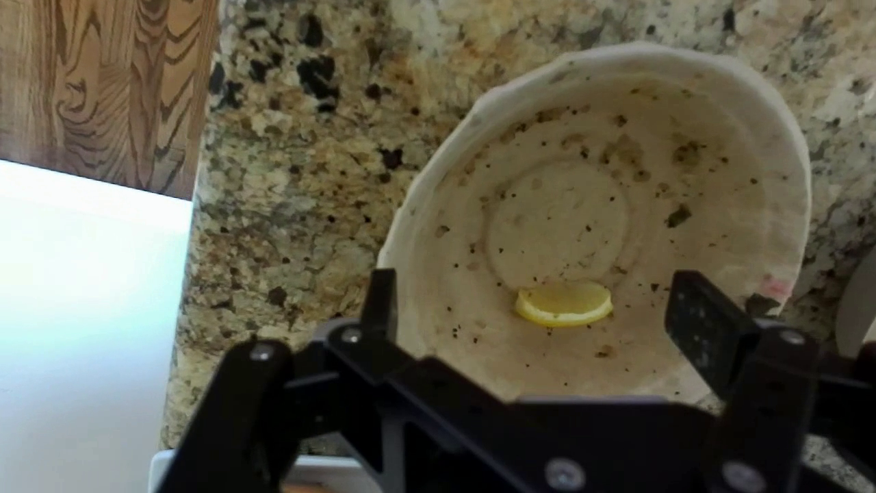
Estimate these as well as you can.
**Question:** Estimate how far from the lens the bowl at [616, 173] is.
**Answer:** about 27.3 cm

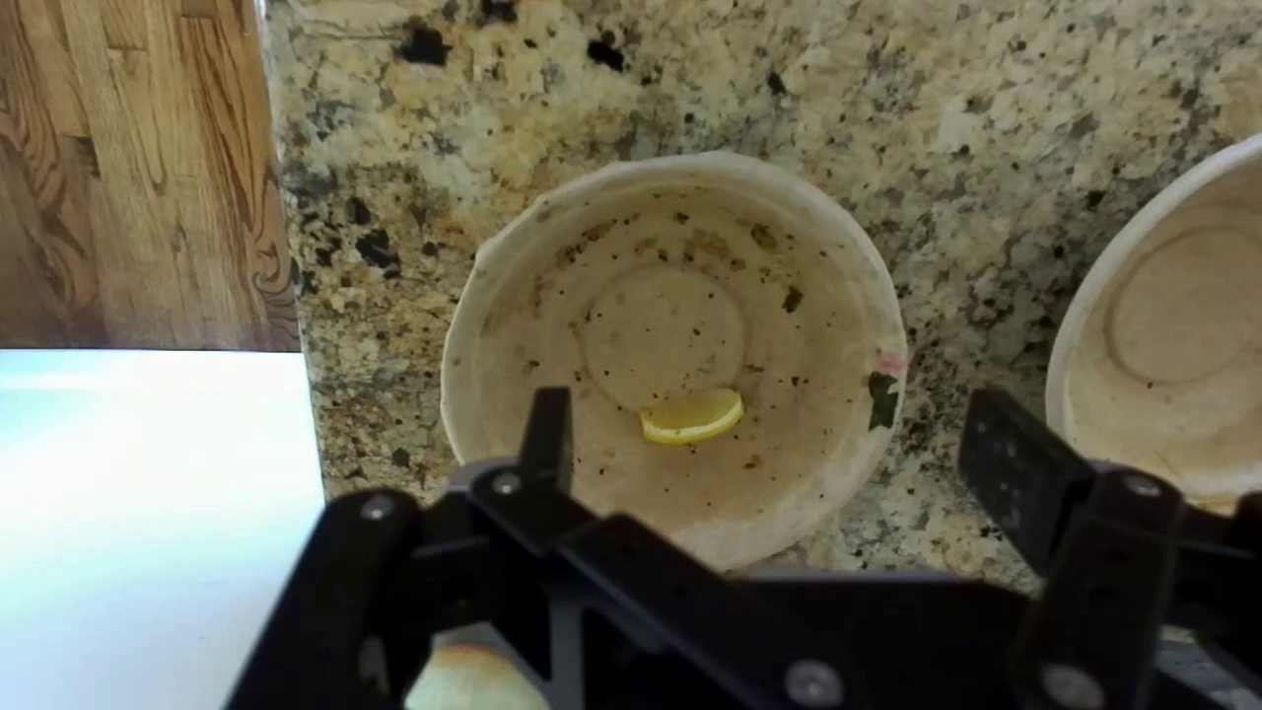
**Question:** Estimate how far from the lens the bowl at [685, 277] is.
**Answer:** about 35.9 cm

